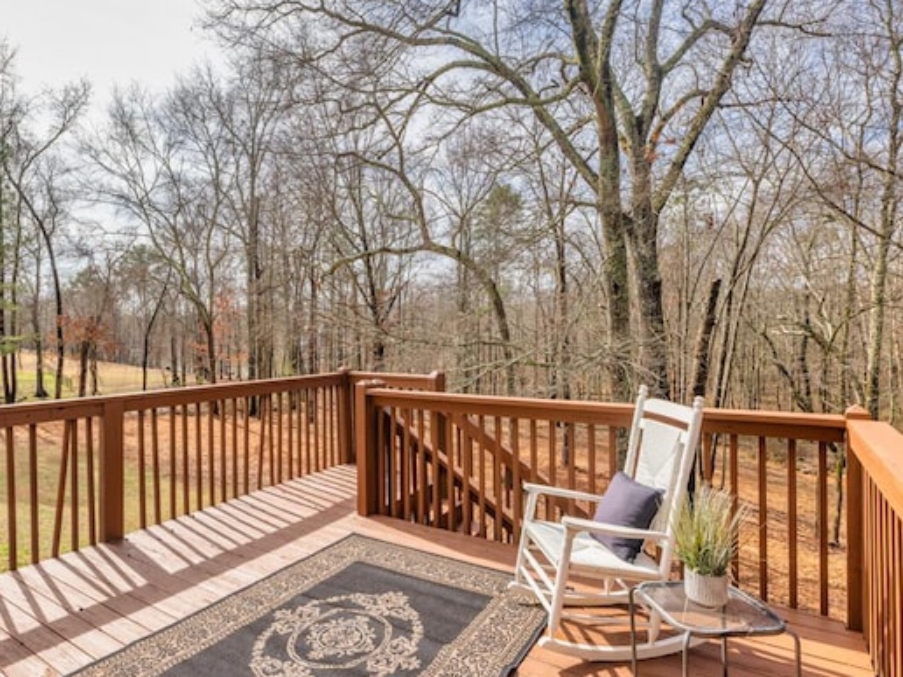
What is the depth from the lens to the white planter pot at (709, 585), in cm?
193.7
